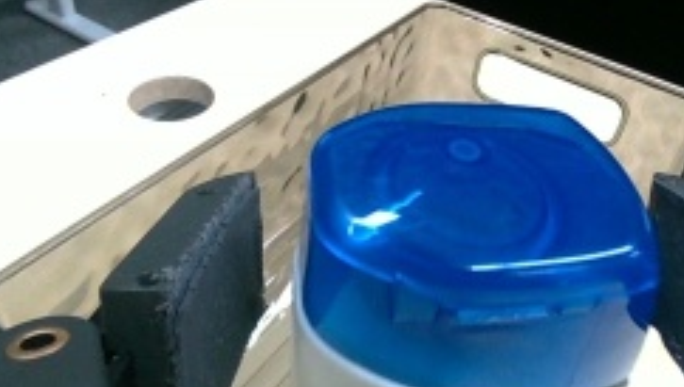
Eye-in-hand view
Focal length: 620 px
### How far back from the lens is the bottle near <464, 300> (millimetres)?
81

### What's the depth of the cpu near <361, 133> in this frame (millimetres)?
no cpu visible

